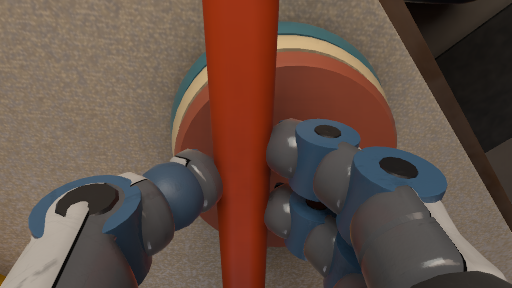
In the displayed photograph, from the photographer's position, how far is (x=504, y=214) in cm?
33.0

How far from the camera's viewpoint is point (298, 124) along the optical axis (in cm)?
9.5

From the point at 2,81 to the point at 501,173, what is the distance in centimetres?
160.7

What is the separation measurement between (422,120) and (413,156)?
0.493ft

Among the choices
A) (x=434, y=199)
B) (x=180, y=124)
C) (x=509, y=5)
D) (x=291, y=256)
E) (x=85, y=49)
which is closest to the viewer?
(x=434, y=199)

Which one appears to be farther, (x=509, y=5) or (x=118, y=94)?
(x=509, y=5)

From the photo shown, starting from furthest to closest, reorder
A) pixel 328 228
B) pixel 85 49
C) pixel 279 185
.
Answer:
pixel 85 49 > pixel 279 185 > pixel 328 228

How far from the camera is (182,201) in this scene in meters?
0.089

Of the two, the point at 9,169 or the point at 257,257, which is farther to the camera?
the point at 9,169

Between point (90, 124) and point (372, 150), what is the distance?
18.9 centimetres

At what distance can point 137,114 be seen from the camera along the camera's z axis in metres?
0.193

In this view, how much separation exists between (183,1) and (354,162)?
14.0cm

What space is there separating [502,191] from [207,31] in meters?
0.382

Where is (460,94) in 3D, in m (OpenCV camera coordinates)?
(0.731, -0.177, 0.993)

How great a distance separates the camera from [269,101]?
89mm

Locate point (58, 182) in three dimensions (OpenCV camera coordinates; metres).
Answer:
(-0.155, 0.030, 0.218)

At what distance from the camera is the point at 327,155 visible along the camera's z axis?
8.3 cm

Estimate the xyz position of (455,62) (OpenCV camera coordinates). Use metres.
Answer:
(0.671, -0.274, 0.935)

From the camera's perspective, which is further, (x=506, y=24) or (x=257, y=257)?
(x=506, y=24)

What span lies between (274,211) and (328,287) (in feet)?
0.104

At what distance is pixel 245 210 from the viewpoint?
0.353ft

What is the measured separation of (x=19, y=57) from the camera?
0.560 ft

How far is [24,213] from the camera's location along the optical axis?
231 millimetres
